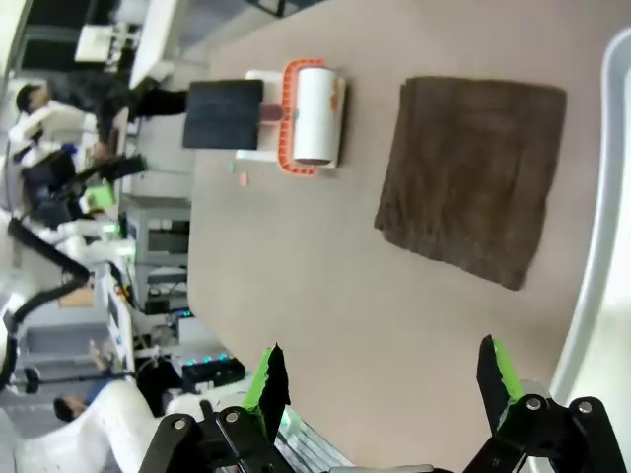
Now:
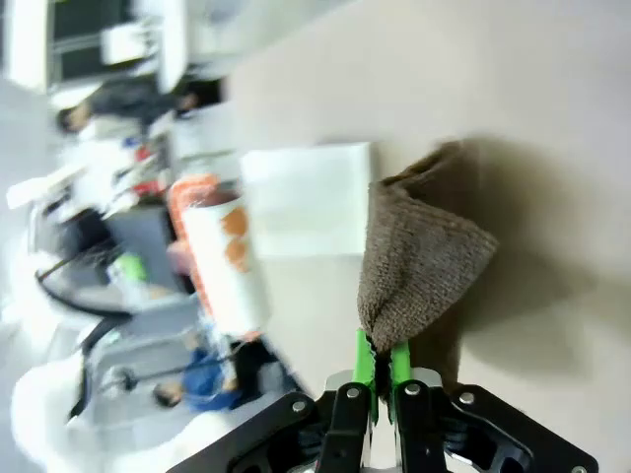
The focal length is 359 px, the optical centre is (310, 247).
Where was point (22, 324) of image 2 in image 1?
out of view
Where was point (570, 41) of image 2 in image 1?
out of view
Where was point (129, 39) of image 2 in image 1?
[97, 41]
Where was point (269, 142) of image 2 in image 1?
hidden
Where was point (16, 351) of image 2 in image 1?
out of view
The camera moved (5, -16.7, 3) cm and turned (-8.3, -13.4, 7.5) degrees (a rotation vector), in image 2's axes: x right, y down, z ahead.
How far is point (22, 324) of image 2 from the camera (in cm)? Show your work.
Match in image 1: out of view, so can't triangulate
Depth by eye ≈ 245.1 cm
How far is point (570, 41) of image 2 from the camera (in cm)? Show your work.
Match in image 1: out of view, so can't triangulate
Depth by eye ≈ 13.0 cm
